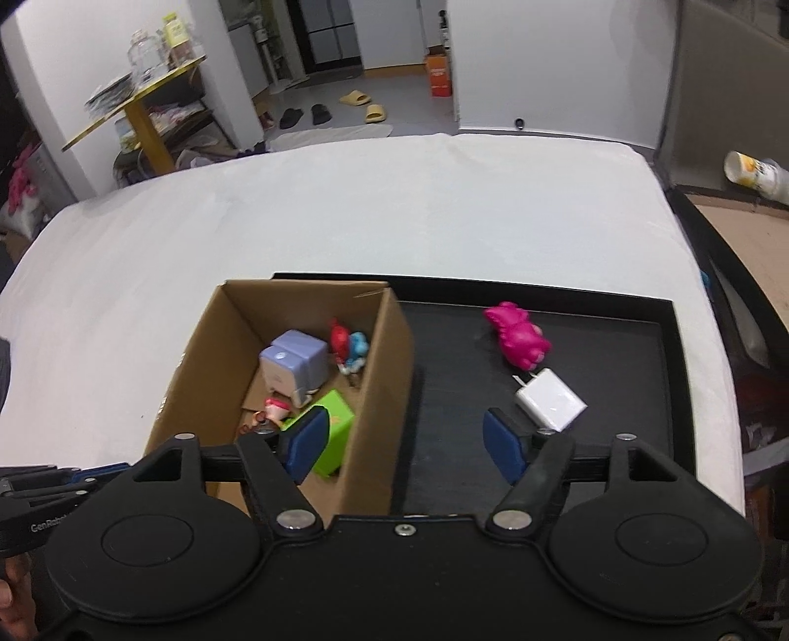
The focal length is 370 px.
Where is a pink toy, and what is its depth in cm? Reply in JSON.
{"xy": [518, 336], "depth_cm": 28.9}
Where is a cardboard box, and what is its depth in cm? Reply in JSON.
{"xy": [389, 394], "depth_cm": 24.4}
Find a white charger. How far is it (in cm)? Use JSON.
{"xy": [550, 400], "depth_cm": 26.9}
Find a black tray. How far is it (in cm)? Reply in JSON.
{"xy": [616, 374], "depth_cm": 28.9}
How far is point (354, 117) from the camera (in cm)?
180.5
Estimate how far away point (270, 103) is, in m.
2.28
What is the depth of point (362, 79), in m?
2.27
